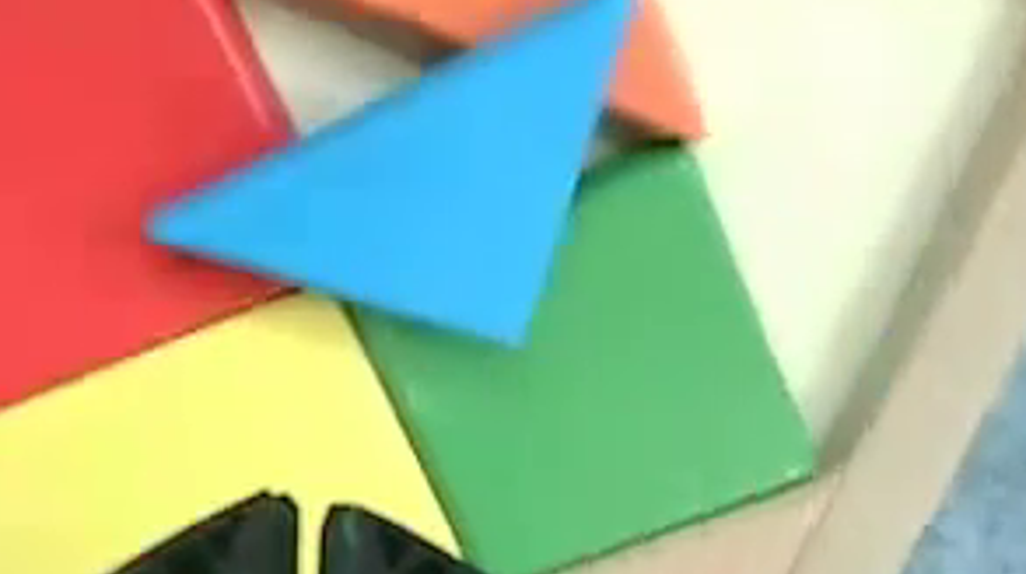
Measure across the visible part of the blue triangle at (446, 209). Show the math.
Real size: about 2.6 cm
Edges: (387, 96), (516, 344)
Apparent size = sqrt((516 - 387)^2 + (344 - 96)^2) = 280 px
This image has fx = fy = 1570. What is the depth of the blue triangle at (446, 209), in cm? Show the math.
Distance = focal length * real size / apparent size = 1570 * 2.6 / 280 = 14.6 cm
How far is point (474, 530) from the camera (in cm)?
15.6
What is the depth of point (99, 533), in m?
0.158
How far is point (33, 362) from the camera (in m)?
0.151
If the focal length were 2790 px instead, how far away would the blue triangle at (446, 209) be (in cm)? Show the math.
Distance = focal length * real size / apparent size = 2790 * 2.6 / 280 = 25.9 cm
